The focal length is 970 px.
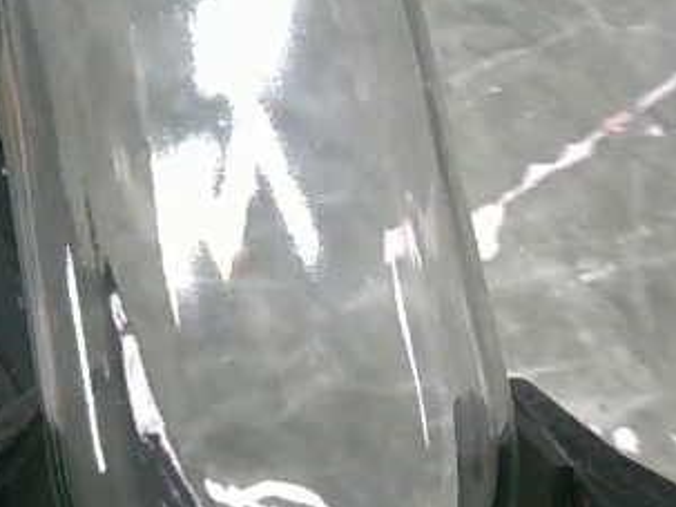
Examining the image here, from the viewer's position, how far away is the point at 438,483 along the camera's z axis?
13.6 cm

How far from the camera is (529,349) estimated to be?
1.015 feet

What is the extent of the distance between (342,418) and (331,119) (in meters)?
0.044

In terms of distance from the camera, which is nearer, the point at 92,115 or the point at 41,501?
the point at 41,501

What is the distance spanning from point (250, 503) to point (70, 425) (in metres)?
0.026

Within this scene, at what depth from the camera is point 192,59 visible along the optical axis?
143 millimetres

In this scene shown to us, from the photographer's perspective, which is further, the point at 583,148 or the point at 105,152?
the point at 583,148

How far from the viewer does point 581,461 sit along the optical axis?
0.103 meters

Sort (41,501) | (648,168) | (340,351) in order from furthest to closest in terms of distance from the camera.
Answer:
(648,168)
(340,351)
(41,501)

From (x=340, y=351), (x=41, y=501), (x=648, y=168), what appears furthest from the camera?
(x=648, y=168)

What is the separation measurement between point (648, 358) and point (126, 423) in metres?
0.209

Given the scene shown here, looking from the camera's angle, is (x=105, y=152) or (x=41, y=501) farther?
(x=105, y=152)

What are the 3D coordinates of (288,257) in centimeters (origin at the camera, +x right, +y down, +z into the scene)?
(-0.7, 0.1, 14.0)

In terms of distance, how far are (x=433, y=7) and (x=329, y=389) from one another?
0.216 m

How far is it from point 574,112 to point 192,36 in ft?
0.634

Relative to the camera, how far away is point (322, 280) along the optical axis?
0.139 meters

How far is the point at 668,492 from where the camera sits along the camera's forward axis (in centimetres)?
9.5

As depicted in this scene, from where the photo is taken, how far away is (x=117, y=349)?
0.133 metres

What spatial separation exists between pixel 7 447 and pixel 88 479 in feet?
0.073

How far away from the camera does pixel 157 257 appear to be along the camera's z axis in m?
0.137

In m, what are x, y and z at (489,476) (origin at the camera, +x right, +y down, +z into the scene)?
(0.022, 0.032, 0.138)

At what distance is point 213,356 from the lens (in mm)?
136

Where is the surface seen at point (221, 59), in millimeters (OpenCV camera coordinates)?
(-17, -29, 143)
